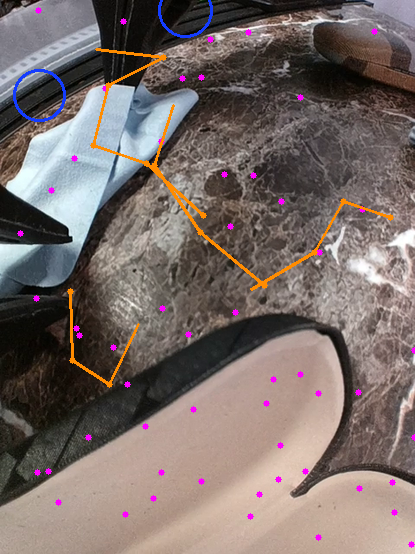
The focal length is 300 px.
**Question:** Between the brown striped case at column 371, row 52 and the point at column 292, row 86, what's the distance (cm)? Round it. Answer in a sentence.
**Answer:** The brown striped case at column 371, row 52 and the point at column 292, row 86 sit about 6 cm from each other.

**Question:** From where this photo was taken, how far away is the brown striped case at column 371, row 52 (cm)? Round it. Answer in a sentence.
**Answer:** The range from the camera to the brown striped case at column 371, row 52 is 13 cm.

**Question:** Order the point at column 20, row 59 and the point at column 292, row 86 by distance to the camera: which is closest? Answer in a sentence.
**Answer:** Comparing the point at column 20, row 59 with the point at column 292, row 86, the nearer to the camera is the point at column 292, row 86.

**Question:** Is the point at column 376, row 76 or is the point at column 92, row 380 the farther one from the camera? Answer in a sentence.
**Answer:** Between the point at column 376, row 76 and the point at column 92, row 380, the object deeper in the scene is the point at column 376, row 76.

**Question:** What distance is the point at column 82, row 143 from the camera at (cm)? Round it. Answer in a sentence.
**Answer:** The point at column 82, row 143 is at a depth of 10 cm.

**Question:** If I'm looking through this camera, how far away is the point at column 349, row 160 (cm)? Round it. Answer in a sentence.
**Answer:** The distance between the lens and the point at column 349, row 160 is 13 cm.

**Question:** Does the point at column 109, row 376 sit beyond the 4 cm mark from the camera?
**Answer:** Yes

